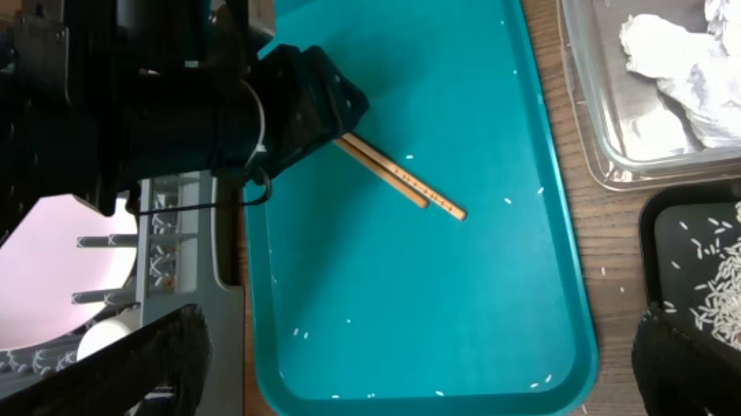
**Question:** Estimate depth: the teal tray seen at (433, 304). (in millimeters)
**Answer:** 358 millimeters.

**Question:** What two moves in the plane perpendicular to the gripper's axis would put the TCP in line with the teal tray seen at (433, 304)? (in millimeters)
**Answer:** Right 10 millimeters, down 178 millimeters.

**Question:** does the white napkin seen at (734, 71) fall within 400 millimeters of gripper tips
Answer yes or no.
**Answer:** Yes.

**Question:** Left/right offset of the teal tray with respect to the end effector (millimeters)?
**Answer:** Right 10 millimeters.

